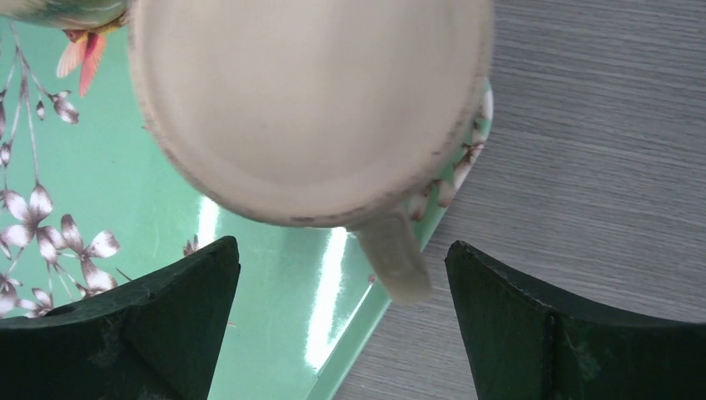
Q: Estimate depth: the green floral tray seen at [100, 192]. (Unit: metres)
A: 0.230 m
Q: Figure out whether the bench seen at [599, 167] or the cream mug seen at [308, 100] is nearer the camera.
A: the cream mug
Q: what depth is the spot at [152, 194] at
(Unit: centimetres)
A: 22.6 cm
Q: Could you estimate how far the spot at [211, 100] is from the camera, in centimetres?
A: 9.5 cm
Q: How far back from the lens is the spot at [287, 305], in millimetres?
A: 222 mm
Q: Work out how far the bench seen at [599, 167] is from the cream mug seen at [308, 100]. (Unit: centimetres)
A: 18.1 cm
